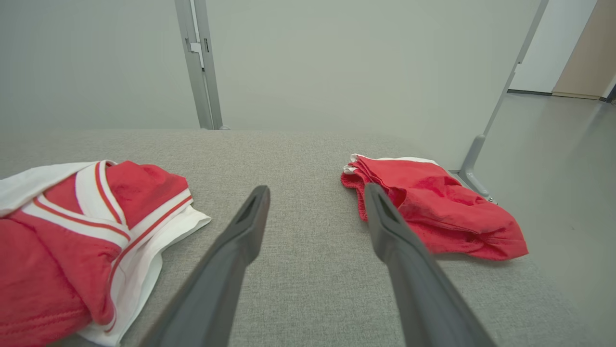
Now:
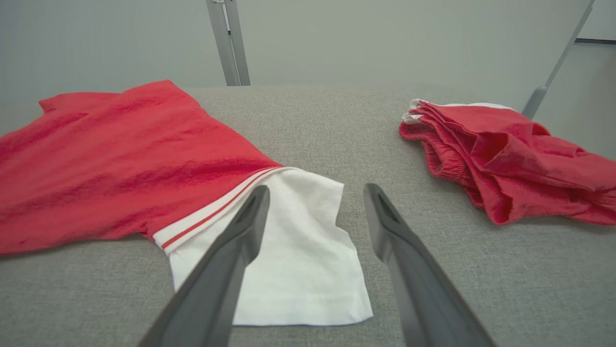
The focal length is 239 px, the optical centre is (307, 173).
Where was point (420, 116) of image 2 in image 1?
[354, 169]
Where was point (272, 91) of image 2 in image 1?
[238, 138]
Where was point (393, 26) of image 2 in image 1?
[352, 82]
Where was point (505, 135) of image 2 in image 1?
[405, 190]
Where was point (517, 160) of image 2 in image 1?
[415, 209]
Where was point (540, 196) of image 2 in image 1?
[439, 237]
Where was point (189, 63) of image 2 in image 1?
[164, 103]
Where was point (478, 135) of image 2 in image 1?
[390, 188]
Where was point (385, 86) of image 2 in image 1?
[338, 137]
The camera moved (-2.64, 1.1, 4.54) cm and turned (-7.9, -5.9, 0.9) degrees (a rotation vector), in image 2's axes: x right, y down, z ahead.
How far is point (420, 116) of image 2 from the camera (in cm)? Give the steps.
In image 1: (354, 169)
Lens distortion: small
Corrected for the turn = (354, 169) rotated by (7.9, 5.9, -0.9) degrees = (381, 134)
Parallax in x = 381 - 420 = -39 px
Pixels from centre = 381 - 307 = 74 px
Depth = (focal length * move right - pixels from centre * move ahead) / parallax = (239 * (-2.64) - 74 * 4.54) / (-39) = (-630.96 - 335.96) / (-39) = -966.92 / (-39) = 24.8 cm
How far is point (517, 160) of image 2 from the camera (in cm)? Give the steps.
In image 1: (415, 209)
Lens distortion: small
Corrected for the turn = (415, 209) rotated by (7.9, 5.9, -0.9) degrees = (445, 175)
Parallax in x = 445 - 517 = -72 px
Pixels from centre = 445 - 307 = 138 px
Depth = (focal length * move right - pixels from centre * move ahead) / parallax = (239 * (-2.64) - 138 * 4.54) / (-72) = (-630.96 - 626.52) / (-72) = -1257.48 / (-72) = 17.5 cm
